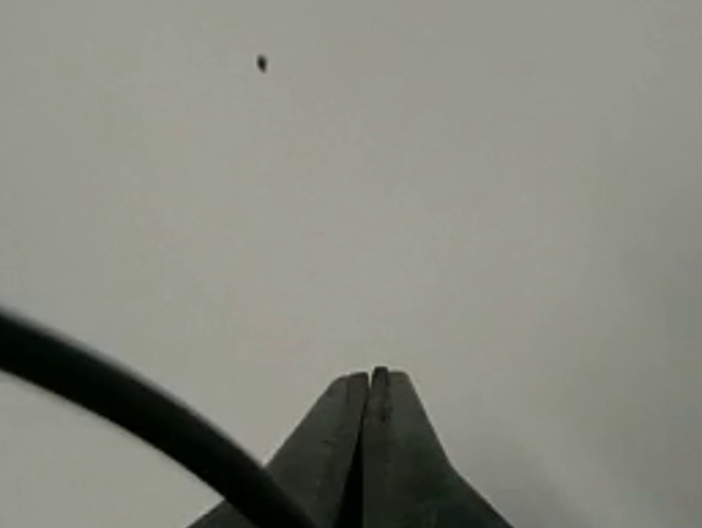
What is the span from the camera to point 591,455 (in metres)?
0.21

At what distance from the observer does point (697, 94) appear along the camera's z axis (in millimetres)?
210

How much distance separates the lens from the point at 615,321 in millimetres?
210

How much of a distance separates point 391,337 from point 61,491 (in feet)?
0.39

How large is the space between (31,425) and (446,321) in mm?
148

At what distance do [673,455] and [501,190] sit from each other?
7.0 centimetres

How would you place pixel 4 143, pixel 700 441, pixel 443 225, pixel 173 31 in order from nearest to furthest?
pixel 700 441 → pixel 443 225 → pixel 173 31 → pixel 4 143

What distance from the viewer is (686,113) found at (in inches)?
8.27

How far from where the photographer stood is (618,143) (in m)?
0.22

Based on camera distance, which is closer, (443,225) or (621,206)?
(621,206)

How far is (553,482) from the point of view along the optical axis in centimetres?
21.0

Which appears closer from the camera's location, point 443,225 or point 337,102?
point 443,225

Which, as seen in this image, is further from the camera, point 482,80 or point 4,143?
point 4,143

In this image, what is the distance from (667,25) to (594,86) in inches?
0.76

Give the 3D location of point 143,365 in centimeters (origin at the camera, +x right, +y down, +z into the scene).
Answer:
(-5.6, 2.7, 29.6)

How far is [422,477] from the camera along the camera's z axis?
0.339 feet

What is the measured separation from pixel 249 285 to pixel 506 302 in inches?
3.05

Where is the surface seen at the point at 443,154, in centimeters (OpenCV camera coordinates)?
(2.2, -2.5, 24.7)

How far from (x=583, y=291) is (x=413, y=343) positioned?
0.04 metres

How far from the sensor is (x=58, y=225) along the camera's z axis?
1.108 ft

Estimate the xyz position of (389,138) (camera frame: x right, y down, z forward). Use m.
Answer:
(0.009, -0.030, 0.259)

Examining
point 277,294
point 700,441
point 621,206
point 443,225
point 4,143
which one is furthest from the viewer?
point 4,143

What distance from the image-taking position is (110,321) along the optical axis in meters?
0.31
